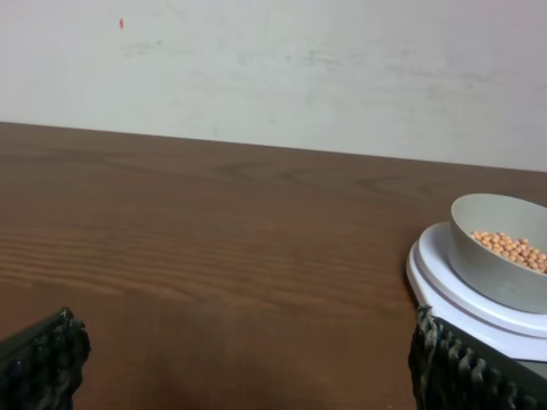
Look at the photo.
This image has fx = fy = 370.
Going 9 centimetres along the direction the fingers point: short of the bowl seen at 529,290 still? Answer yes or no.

yes

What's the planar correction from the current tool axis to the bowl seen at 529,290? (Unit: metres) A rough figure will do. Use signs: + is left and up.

-0.20, -0.10

